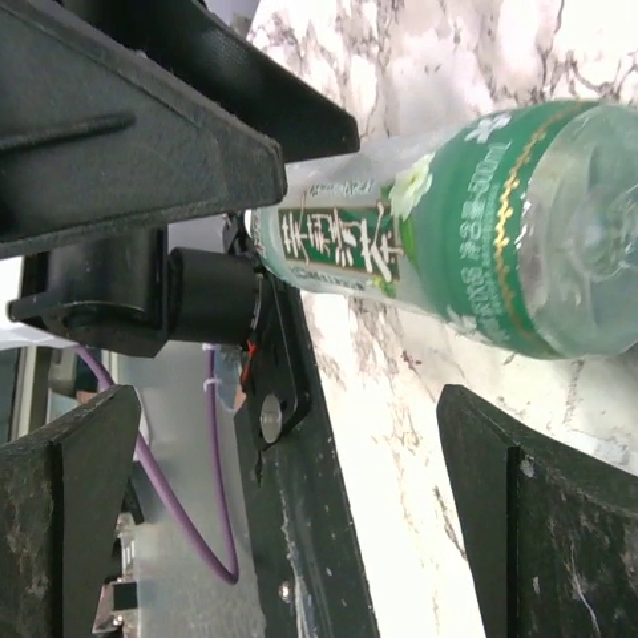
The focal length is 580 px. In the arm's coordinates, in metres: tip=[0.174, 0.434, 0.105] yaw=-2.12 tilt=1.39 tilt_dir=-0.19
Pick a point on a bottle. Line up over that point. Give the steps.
Bottle: at (500, 222)
Going straight down, the gripper lands at: (536, 412)
Offset right in the image ≈ 0.053 m (measured parallel to the ground, though from here the point appears left of the landing spot)
Offset up in the image ≈ 0.031 m
Image right, in the arm's axes = (cos(yaw), sin(yaw)) = (cos(-2.12), sin(-2.12)) = (-0.522, -0.853)
Image up, in the arm's axes = (-sin(yaw), cos(yaw)) = (0.853, -0.522)
Move = offset right × image right + offset up × image up = 0.053 × (-0.522, -0.853) + 0.031 × (0.853, -0.522) = (-0.001, -0.061) m
New position = tip + move = (0.174, 0.434) + (-0.001, -0.061) = (0.173, 0.373) m
Length of the move = √((-0.001)² + (-0.061)²) = 0.061 m
Already lined up (within 0.02 m)? 0.061 ≥ 0.02, so no
